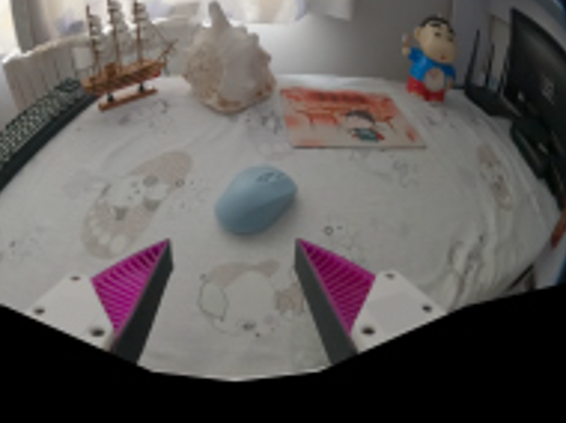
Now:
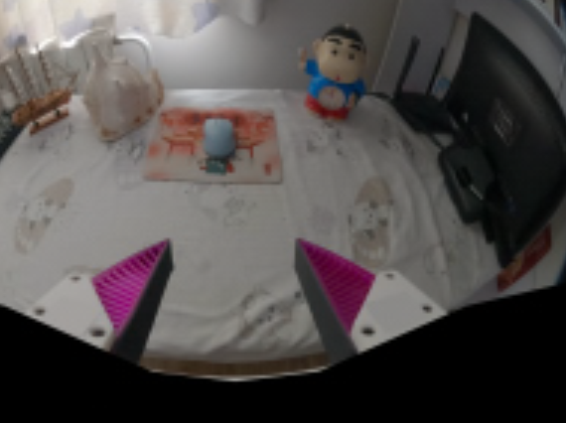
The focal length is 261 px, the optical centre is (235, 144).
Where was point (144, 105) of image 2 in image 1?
[265, 80]
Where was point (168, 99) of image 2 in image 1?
[281, 80]
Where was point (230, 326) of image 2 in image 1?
[447, 285]
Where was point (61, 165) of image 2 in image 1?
[162, 138]
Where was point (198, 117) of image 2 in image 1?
[322, 95]
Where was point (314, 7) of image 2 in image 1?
[391, 8]
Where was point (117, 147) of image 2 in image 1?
[245, 117]
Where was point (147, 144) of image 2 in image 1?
[280, 116]
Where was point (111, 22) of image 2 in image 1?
[194, 10]
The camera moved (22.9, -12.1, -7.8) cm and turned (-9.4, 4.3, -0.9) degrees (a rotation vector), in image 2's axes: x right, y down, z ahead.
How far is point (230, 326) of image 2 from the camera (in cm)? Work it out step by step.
Same point in image 1: (447, 285)
Lens distortion: too large to triangulate
Depth by eye ~ 29.8 cm
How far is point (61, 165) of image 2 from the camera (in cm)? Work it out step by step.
Same point in image 1: (162, 138)
Lens distortion: too large to triangulate
Depth by eye ~ 46.6 cm
